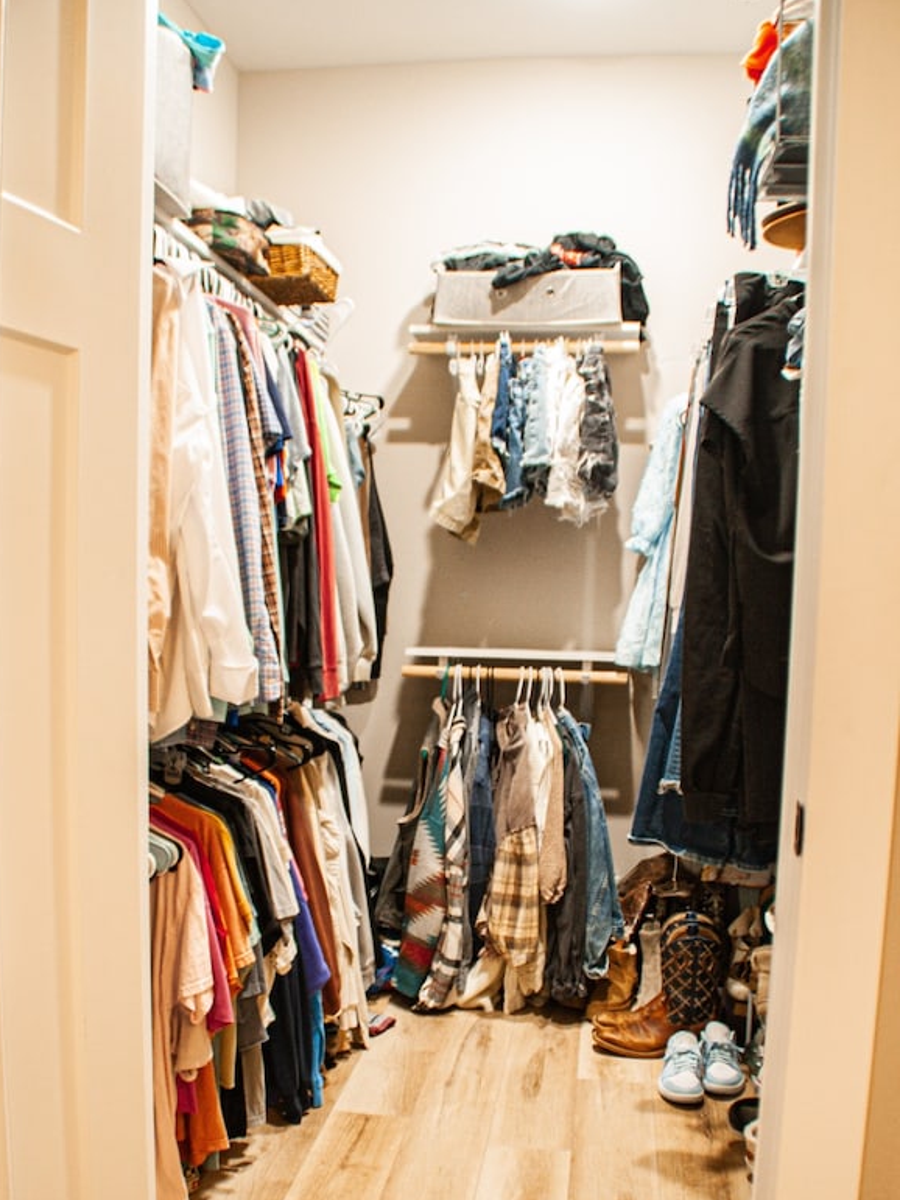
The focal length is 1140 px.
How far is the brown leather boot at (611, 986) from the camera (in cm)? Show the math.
Edge pixels: (625, 939), (594, 1021)
True size parallel to the image plane ≈ 25.6 cm
Size in the image = √((625 - 594)² + (1021 - 939)²) = 88 px
Distance from the camera = focal length · true size / size in the image = 1140 · 25.6 / 88 = 331.6 cm
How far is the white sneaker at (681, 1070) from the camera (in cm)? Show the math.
Edge pixels: (681, 1031), (681, 1108)
True size parallel to the image plane ≈ 18.6 cm
Size in the image = 1108 - 1031 = 77 px
Distance from the camera = focal length · true size / size in the image = 1140 · 18.6 / 77 = 275.4 cm
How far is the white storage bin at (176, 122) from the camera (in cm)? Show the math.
Edge pixels: (175, 34), (172, 216)
True size parallel to the image plane ≈ 32.5 cm
Size in the image = √((175 - 172)² + (216 - 34)²) = 182 px
Distance from the camera = focal length · true size / size in the image = 1140 · 32.5 / 182 = 203.6 cm
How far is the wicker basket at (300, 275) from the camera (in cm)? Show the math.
Edge pixels: (251, 280), (338, 280)
True size parallel to the image plane ≈ 20.7 cm
Size in the image = 338 - 251 = 87 px
Distance from the camera = focal length · true size / size in the image = 1140 · 20.7 / 87 = 271.2 cm
